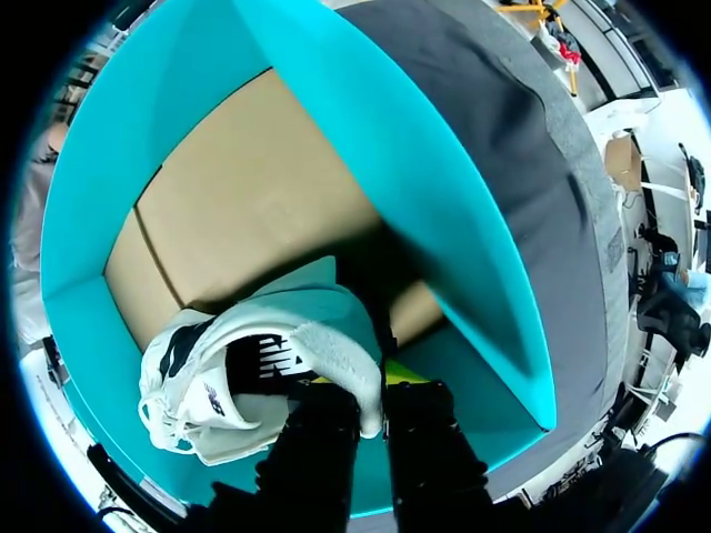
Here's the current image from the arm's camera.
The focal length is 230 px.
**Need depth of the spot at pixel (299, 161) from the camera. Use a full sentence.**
Seen from the camera, the spot at pixel (299, 161) lies at a depth of 15.8 cm.

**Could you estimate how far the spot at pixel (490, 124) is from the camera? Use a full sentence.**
The distance between the lens and the spot at pixel (490, 124) is 16.2 cm.

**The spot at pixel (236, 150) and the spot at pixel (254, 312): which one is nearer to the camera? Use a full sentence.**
When the spot at pixel (236, 150) and the spot at pixel (254, 312) are compared by distance to the camera, the closer is the spot at pixel (254, 312).

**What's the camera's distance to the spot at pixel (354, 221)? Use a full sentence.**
The spot at pixel (354, 221) sits 17.1 cm from the camera.

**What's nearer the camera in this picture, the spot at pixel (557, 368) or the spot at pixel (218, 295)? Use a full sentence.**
Of the two, the spot at pixel (557, 368) and the spot at pixel (218, 295), the one nearest the camera is the spot at pixel (218, 295).

